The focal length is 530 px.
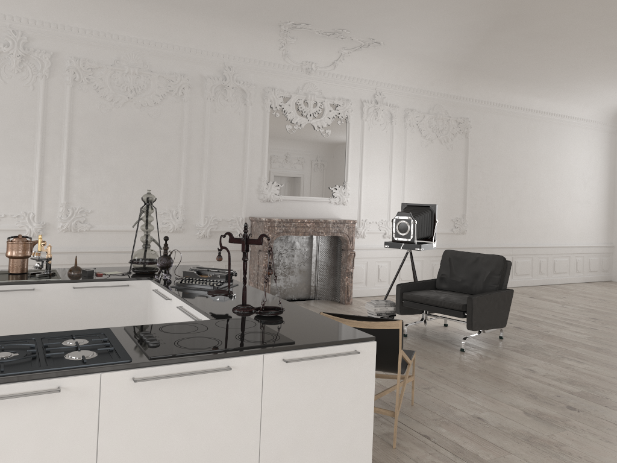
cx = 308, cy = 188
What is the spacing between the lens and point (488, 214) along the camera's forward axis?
9.90 m

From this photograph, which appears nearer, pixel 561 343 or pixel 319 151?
pixel 561 343

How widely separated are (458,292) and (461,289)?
2.2 inches

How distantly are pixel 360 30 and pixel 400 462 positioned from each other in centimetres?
551

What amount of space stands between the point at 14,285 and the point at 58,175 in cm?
308

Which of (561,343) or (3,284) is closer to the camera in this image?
(3,284)

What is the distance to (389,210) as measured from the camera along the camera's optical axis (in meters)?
8.74

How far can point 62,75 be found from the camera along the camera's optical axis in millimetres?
6353

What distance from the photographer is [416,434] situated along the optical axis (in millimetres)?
3503

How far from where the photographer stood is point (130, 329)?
2.41 meters

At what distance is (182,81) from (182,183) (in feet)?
4.42

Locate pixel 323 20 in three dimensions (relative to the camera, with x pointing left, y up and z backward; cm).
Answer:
(-19, 216, -684)

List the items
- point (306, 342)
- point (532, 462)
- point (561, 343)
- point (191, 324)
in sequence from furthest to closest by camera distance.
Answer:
point (561, 343)
point (532, 462)
point (191, 324)
point (306, 342)

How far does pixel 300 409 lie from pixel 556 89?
9644 mm

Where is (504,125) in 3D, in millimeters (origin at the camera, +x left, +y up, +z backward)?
(-3703, 1196, -10087)

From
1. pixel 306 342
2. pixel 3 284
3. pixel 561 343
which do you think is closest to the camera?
pixel 306 342

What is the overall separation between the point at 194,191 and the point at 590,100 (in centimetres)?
843

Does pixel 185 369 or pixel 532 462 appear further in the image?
pixel 532 462

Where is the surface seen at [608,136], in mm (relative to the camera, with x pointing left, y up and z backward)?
(-6615, 1152, -11730)

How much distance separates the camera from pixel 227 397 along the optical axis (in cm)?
212

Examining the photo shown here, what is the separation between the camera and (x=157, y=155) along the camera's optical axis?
690cm

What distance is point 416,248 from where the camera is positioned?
21.8 feet

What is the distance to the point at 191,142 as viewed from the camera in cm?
713
